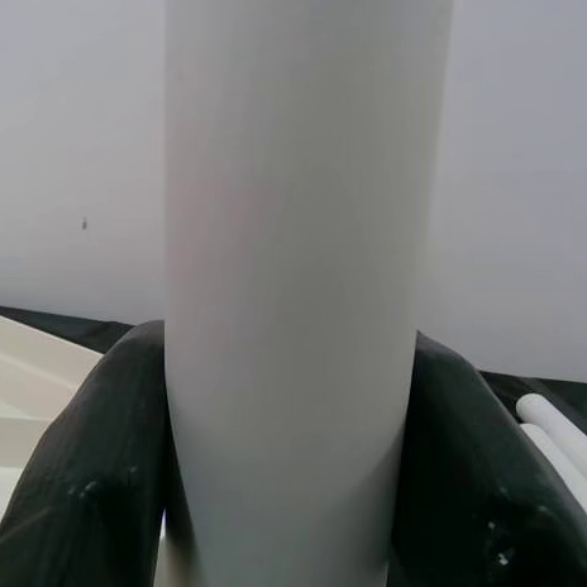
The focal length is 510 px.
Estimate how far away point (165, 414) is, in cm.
6.8
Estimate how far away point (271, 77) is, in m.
0.056
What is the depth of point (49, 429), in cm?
6.2
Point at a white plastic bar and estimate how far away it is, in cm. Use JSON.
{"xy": [302, 101], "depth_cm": 5.6}
